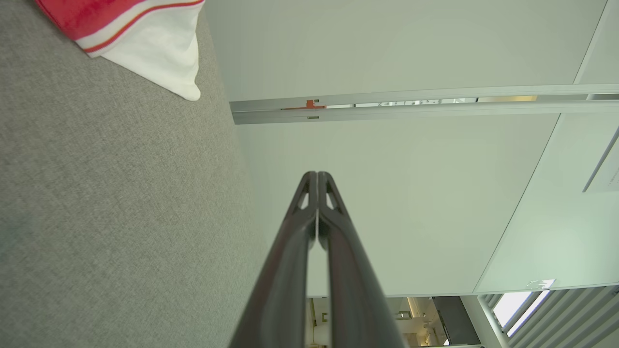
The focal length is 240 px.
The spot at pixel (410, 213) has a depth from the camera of 865 mm.
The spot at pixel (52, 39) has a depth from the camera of 124 mm.
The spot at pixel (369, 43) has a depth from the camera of 590 mm.
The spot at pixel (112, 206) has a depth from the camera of 160 mm.
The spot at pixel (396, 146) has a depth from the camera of 733 mm.
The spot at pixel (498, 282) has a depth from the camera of 1044 mm.
